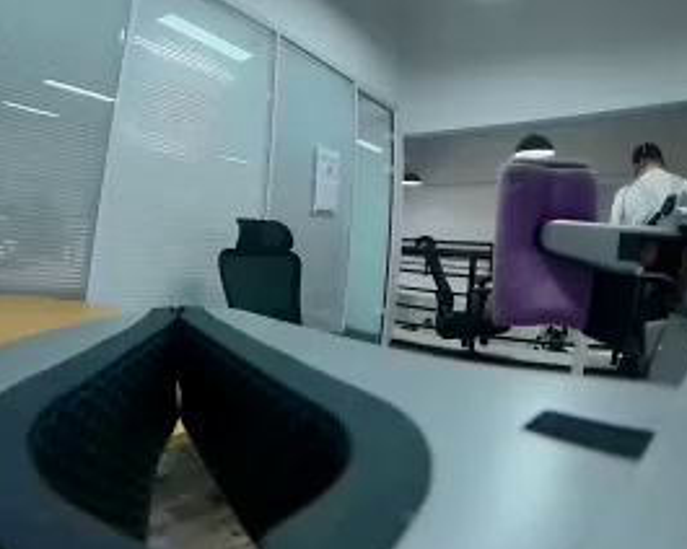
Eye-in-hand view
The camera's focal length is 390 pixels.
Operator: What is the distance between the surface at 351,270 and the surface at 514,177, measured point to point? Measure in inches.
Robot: 125.4in.
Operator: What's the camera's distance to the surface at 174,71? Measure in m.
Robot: 1.567m.
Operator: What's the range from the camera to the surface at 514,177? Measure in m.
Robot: 0.310m.
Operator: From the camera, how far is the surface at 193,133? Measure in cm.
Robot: 174.6cm.
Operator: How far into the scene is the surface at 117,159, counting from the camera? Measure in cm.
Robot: 141.0cm.
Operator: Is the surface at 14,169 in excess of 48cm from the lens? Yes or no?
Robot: Yes.
